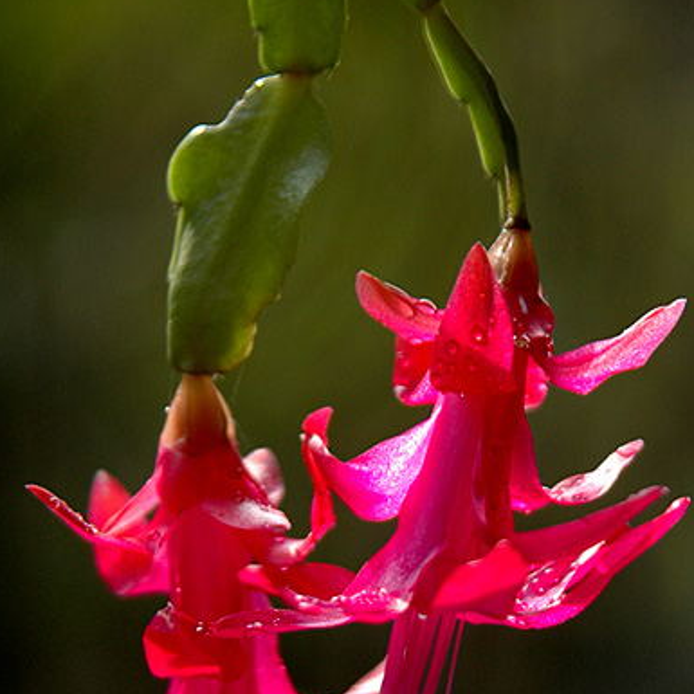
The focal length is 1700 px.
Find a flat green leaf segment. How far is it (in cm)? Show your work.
Position in the image: (240, 217)
Opposite edges: (190, 368), (283, 76)
Apparent size = sqrt((283 - 190)^2 + (368 - 76)^2) = 306 px
True size: about 3.4 cm
Depth = focal length * true size / apparent size = 1700 * 3.4 / 306 = 18.9 cm
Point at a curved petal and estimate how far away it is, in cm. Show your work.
Position in the image: (588, 572)
Opposite edges: (511, 624), (687, 505)
Apparent size = sqrt((687 - 511)^2 + (624 - 505)^2) = 212 px
True size: about 2.2 cm
Depth = focal length * true size / apparent size = 1700 * 2.2 / 212 = 17.6 cm
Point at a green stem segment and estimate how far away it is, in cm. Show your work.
Position in the image: (480, 107)
Opposite edges: (435, 4), (525, 215)
Apparent size = sqrt((525 - 435)^2 + (215 - 4)^2) = 229 px
True size: about 2.5 cm
Depth = focal length * true size / apparent size = 1700 * 2.5 / 229 = 18.6 cm
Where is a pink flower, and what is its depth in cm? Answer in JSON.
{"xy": [471, 487], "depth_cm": 18.3}
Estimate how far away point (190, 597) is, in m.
0.192
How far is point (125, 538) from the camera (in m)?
0.199
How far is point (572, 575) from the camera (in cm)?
17.3
